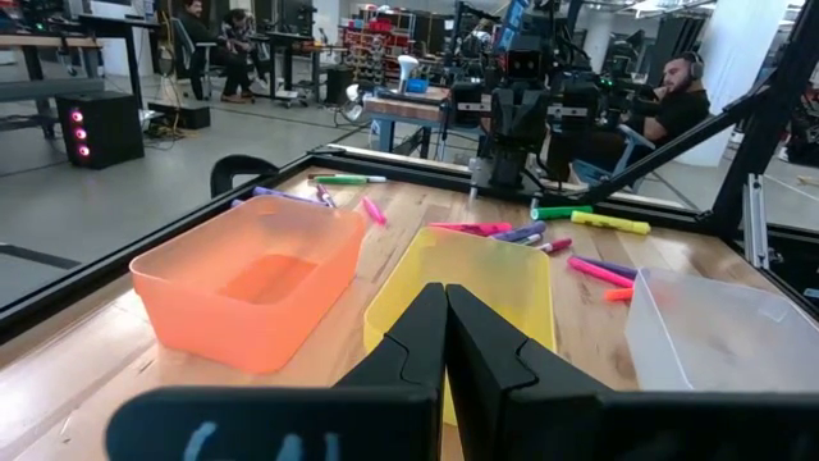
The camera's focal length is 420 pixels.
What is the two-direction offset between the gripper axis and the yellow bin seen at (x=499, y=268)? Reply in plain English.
In the tool frame, pointing the fingers straight at the yellow bin seen at (x=499, y=268) calls for a shift of 3.0 inches right and 4.7 inches down.

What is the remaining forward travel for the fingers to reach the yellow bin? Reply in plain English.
The approach depth from the fingertips to the yellow bin is about 11.2 inches.

